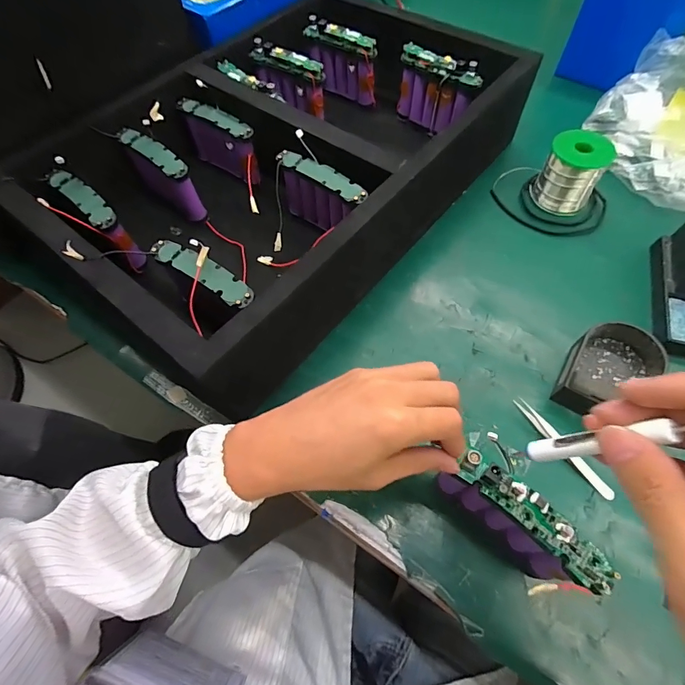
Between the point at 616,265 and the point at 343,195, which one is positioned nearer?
the point at 343,195

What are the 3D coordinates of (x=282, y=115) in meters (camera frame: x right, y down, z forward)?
(-0.065, -0.248, 0.425)

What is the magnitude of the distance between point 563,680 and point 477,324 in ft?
0.977

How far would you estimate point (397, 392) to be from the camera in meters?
0.233

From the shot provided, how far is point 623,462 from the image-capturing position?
16.0 centimetres

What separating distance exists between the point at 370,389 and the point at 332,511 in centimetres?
15.9

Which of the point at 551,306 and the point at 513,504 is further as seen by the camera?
the point at 551,306

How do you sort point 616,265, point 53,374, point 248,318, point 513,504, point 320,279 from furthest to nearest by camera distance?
point 53,374, point 616,265, point 320,279, point 248,318, point 513,504

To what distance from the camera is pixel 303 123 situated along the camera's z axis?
0.418 m

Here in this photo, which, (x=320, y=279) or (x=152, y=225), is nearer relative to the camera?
(x=320, y=279)

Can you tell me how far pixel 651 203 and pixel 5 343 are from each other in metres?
1.556

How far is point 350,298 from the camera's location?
411 mm

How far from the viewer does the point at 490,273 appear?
1.499ft

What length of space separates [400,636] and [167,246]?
1.570ft

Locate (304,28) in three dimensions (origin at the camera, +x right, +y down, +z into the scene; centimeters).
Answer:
(-5.3, -44.1, 54.9)

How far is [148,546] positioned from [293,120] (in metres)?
0.408

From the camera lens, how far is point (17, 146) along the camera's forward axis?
394 millimetres

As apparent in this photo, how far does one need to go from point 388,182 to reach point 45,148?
14.33 inches

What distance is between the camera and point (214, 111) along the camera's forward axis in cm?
46.9

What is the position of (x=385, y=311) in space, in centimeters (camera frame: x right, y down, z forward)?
(4.8, -3.4, 43.4)

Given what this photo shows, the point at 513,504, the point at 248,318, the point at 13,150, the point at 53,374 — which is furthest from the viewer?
the point at 53,374

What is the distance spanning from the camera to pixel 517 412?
371 mm

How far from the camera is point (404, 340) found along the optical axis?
419 mm
